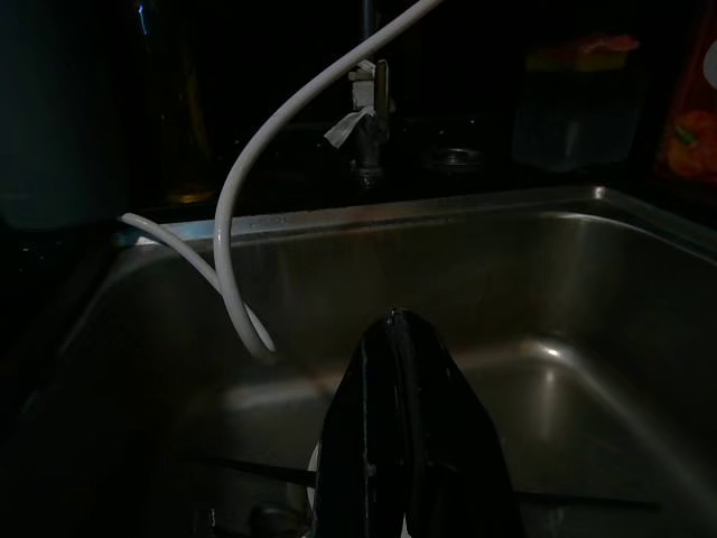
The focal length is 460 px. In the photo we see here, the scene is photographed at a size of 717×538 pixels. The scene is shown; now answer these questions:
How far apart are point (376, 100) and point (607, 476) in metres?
0.414

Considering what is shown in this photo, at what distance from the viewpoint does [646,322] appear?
0.441 meters

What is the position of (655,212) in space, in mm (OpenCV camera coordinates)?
(304, -48, 451)

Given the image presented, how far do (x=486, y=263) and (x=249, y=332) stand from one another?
30.5 cm

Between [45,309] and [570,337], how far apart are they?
0.514 meters

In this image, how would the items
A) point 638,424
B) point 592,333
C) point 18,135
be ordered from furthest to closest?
point 592,333, point 638,424, point 18,135

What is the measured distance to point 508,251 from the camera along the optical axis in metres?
0.501

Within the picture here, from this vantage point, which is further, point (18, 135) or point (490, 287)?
point (490, 287)

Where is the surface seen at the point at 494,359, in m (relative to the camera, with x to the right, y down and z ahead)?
(0.167, 0.119, 0.537)

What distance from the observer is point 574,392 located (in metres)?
0.496

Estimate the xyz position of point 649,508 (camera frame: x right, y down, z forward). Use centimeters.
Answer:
(25.7, 21.7, 38.8)

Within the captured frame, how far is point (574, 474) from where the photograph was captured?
0.419 m

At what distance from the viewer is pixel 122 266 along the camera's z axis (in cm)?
39.1

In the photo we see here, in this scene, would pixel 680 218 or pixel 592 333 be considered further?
pixel 592 333

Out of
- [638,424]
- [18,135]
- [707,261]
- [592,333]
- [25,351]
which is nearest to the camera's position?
[25,351]

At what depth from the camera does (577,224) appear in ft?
1.596

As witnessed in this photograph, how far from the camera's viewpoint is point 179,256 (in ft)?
1.361

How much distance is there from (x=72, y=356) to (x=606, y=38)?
556 millimetres

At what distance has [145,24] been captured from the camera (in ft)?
1.233

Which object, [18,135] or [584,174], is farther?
[584,174]

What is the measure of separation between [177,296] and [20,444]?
194 mm

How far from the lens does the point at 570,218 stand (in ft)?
1.602

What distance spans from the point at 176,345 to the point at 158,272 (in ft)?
0.234
